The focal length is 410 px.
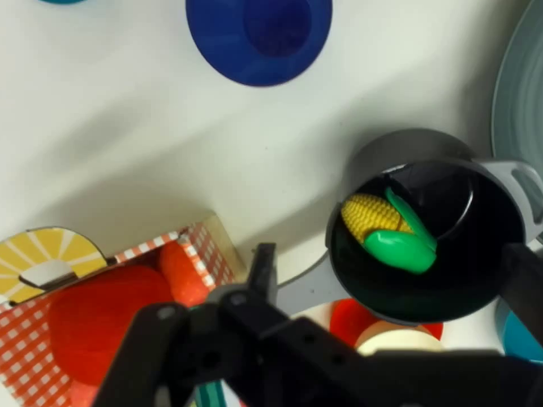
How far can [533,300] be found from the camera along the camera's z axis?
0.129 meters

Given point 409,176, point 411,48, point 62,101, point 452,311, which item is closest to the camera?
point 452,311

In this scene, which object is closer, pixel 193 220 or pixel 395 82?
pixel 395 82

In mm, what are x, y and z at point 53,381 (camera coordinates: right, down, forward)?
(-165, 136, 332)

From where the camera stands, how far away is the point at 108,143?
0.341m

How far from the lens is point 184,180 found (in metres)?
0.342

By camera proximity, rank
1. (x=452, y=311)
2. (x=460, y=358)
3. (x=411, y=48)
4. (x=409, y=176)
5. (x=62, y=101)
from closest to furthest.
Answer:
(x=460, y=358)
(x=452, y=311)
(x=411, y=48)
(x=409, y=176)
(x=62, y=101)

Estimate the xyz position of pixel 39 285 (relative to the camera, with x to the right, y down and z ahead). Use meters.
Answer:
(-0.145, 0.052, 0.275)

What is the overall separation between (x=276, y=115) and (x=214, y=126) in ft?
0.160

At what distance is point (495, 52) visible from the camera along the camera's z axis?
0.905 ft

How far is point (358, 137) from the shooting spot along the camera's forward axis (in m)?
0.310

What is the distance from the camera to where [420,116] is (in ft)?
0.976

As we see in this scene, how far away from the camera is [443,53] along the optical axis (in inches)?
11.07

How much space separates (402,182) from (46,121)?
282mm

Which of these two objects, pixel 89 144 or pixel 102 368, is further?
pixel 89 144

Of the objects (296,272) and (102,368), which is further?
(296,272)

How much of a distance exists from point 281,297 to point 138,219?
0.148 meters

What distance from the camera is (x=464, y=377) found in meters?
0.085

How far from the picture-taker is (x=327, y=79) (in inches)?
11.78

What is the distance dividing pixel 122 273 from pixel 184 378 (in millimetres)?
191

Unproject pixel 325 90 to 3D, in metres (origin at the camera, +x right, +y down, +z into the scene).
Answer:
(0.040, -0.083, 0.302)

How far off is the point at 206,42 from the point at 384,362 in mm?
204

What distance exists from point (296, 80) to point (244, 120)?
49 mm
